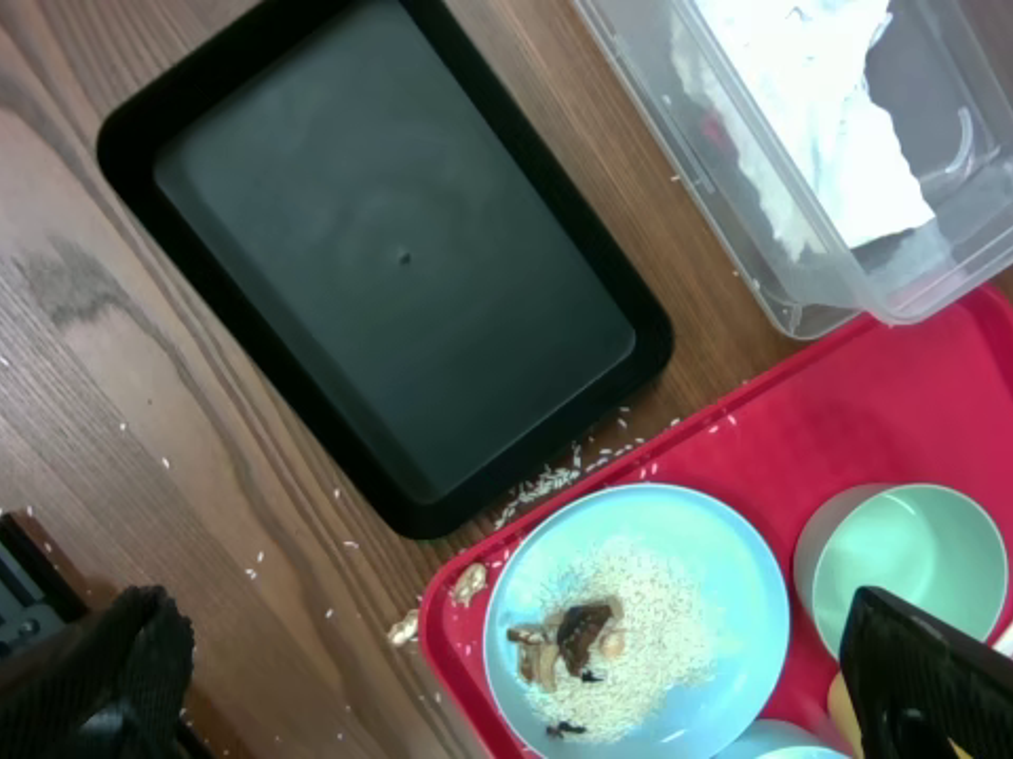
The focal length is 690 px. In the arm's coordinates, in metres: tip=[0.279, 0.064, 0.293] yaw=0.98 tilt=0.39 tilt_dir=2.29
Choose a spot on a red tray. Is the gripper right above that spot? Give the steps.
Red tray: at (916, 403)
Going straight down, the gripper lands at: (457, 395)
Offset right in the picture ≈ 0.290 m
Offset up in the picture ≈ -0.004 m
Picture right, in the arm's axes = (cos(yaw), sin(yaw)) = (cos(0.98), sin(0.98)) = (0.557, 0.830)
Picture up, in the arm's axes = (-sin(yaw), cos(yaw)) = (-0.830, 0.557)
Move = offset right * picture right + offset up * picture up = 0.290 * (0.557, 0.830) + (-0.004) * (-0.830, 0.557) = (0.165, 0.238) m
Target = tip + move = (0.279, 0.064) + (0.165, 0.238) = (0.444, 0.302) m
Distance to move = sqrt(0.165^2 + 0.238^2) = 0.290 m
Lined up (within 0.02 m)? 0.290 >= 0.02, so no
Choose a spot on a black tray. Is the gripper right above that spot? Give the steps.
Black tray: at (395, 251)
Going straight down, the gripper lands at: (457, 395)
Offset right in the picture ≈ -0.036 m
Offset up in the picture ≈ 0.083 m
Picture right, in the arm's axes = (cos(yaw), sin(yaw)) = (cos(0.98), sin(0.98)) = (0.557, 0.830)
Picture up, in the arm's axes = (-sin(yaw), cos(yaw)) = (-0.830, 0.557)
Move = offset right * picture right + offset up * picture up = -0.036 * (0.557, 0.830) + 0.083 * (-0.830, 0.557) = (-0.089, 0.016) m
Target = tip + move = (0.279, 0.064) + (-0.089, 0.016) = (0.190, 0.080) m
Distance to move = sqrt((-0.089)^2 + 0.016^2) = 0.090 m
Lined up (within 0.02 m)? 0.090 >= 0.02, so no
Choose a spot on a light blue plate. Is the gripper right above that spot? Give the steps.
Light blue plate: at (686, 526)
Going straight down, the gripper lands at: (457, 395)
Offset right in the picture ≈ 0.139 m
Offset up in the picture ≈ -0.079 m
Picture right, in the arm's axes = (cos(yaw), sin(yaw)) = (cos(0.98), sin(0.98)) = (0.557, 0.830)
Picture up, in the arm's axes = (-sin(yaw), cos(yaw)) = (-0.830, 0.557)
Move = offset right * picture right + offset up * picture up = 0.139 * (0.557, 0.830) + (-0.079) * (-0.830, 0.557) = (0.143, 0.071) m
Target = tip + move = (0.279, 0.064) + (0.143, 0.071) = (0.422, 0.135) m
Distance to move = sqrt(0.143^2 + 0.071^2) = 0.160 m
Lined up (within 0.02 m)? 0.160 >= 0.02, so no
